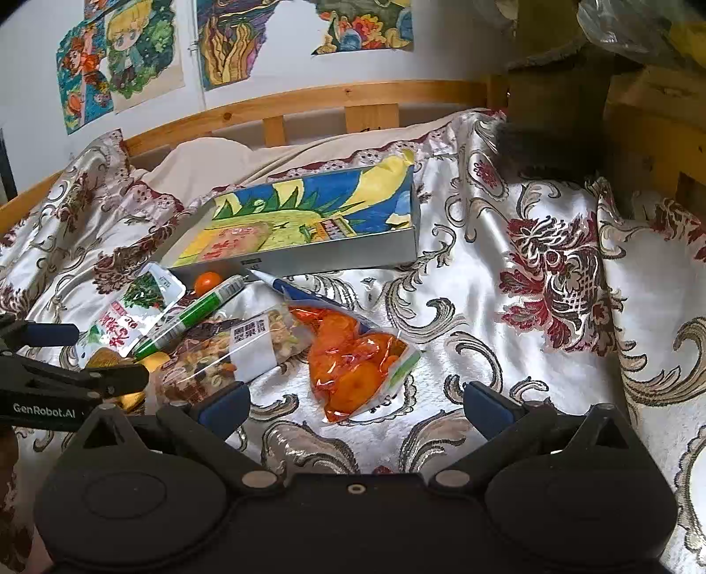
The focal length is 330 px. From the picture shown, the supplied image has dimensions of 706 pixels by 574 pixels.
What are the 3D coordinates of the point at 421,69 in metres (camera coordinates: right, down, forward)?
(0.150, -0.551, 0.616)

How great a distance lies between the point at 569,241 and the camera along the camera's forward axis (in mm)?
260

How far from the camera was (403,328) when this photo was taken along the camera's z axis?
0.880ft

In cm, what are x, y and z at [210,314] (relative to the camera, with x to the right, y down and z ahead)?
(-14.8, 1.0, 31.2)

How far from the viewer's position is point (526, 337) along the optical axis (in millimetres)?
231

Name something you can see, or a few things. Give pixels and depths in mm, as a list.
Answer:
- floral satin bedspread (552, 274): 263 mm
- wooden bed rail (309, 102): 622 mm
- orange packet (353, 371): 191 mm

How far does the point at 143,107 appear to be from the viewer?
64.1cm

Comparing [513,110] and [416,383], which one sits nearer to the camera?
[416,383]

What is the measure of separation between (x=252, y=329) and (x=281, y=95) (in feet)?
2.016

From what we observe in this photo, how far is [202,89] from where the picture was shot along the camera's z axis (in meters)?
0.637

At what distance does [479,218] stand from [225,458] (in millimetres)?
332

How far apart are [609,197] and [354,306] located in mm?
294

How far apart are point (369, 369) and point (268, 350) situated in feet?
0.281

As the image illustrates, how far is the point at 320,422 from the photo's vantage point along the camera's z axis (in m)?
0.195

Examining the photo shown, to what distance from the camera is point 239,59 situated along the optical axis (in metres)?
0.597

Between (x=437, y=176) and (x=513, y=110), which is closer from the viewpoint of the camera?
(x=513, y=110)

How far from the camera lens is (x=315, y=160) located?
58.4cm

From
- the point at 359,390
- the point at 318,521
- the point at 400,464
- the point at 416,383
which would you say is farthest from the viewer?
the point at 416,383
